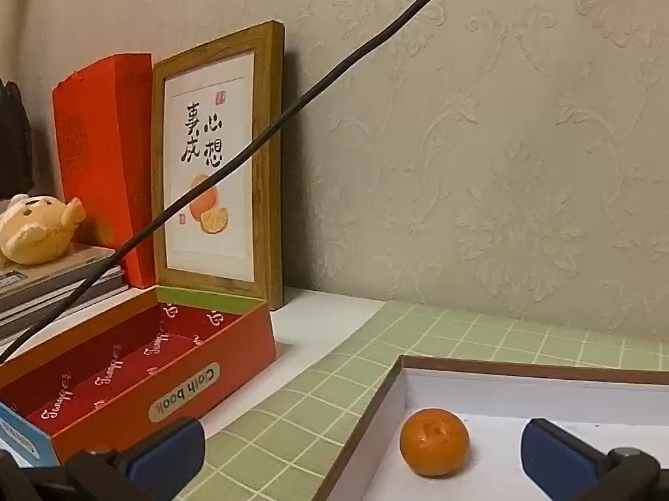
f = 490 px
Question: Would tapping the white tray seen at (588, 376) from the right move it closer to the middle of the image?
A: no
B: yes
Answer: B

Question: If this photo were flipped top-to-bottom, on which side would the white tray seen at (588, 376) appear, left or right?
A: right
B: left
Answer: A

